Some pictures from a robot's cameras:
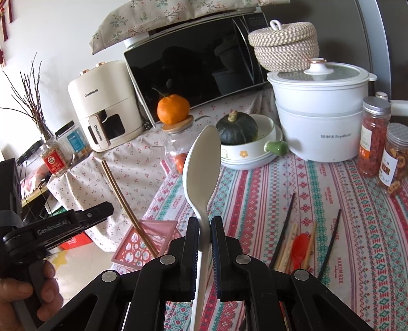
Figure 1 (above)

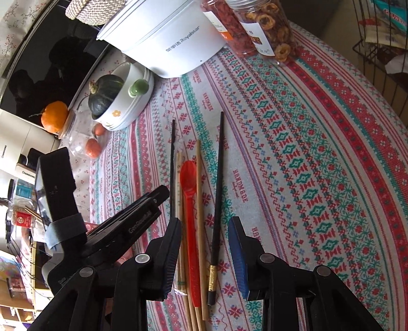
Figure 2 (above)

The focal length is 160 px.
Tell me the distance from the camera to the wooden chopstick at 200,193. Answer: I'd estimate 234mm.
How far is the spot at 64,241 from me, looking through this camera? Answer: Around 96mm.
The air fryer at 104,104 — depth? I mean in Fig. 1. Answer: About 530mm from the camera.
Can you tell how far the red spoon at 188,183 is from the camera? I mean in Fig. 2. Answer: The camera is 248mm from the red spoon at 188,183.
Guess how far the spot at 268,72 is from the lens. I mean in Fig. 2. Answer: Its depth is about 230mm.
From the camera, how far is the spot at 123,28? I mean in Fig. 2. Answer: Roughly 200mm from the viewpoint.
